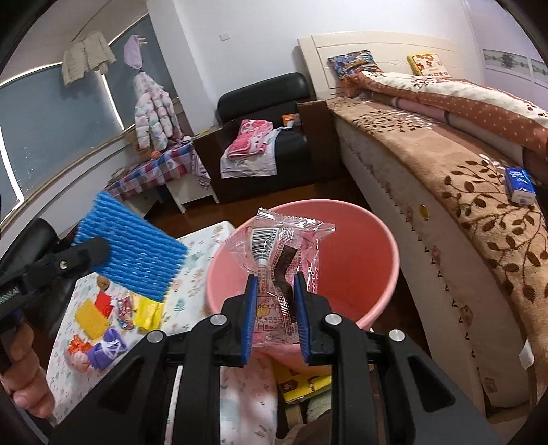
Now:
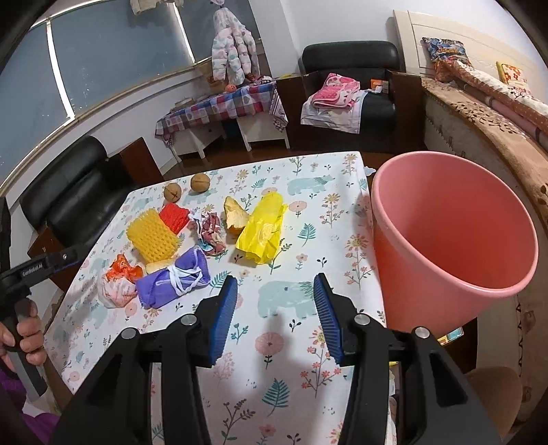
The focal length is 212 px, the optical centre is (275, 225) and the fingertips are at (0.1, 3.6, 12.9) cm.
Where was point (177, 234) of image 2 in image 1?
[108, 316]
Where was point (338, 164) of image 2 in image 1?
[208, 238]
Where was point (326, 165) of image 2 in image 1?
[200, 241]
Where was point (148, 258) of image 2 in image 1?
[92, 336]
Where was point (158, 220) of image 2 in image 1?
[93, 307]
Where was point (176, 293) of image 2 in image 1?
[109, 358]
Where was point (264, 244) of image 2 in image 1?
[149, 320]
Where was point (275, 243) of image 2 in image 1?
[157, 318]
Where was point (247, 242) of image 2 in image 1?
[139, 320]
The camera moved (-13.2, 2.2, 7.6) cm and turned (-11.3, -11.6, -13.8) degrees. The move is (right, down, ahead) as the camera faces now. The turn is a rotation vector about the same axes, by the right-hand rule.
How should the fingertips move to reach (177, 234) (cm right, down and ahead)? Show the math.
Same point in image 1: (108, 316)
Lens distortion: too large to triangulate
Estimated depth ~ 28.2 cm
Right of the camera ~ -14.0 cm
Down from the camera ~ 1.2 cm
From the fingertips = (right, down, depth) - fingertips = (-14.0, 1.2, 28.2) - (0.1, 3.6, 12.9) = (-14.1, -2.4, 15.3) cm
Between the fingers? no
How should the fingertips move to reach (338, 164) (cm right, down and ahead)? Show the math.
Same point in image 1: (208, 238)
Lens distortion: too large to triangulate
Estimated depth ~ 30.2 cm
Right of the camera ~ 9.6 cm
Down from the camera ~ -9.3 cm
From the fingertips = (right, down, depth) - fingertips = (9.6, -9.3, 30.2) - (0.1, 3.6, 12.9) = (9.5, -12.9, 17.3) cm
Between the fingers? no
